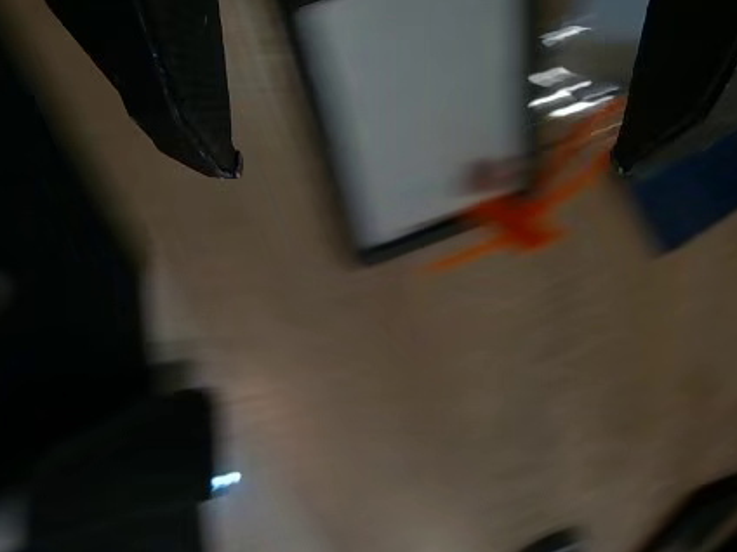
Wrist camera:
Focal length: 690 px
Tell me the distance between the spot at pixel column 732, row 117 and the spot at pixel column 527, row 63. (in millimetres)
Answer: 129 millimetres.
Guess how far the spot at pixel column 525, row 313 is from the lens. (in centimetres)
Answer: 30.5 centimetres.
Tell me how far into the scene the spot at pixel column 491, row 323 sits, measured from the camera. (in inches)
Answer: 11.8 inches.
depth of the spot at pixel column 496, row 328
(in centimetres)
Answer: 30.7 centimetres.
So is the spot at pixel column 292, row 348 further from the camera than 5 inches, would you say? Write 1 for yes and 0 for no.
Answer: 1
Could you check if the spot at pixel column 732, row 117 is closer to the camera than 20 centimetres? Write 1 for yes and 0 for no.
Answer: 1
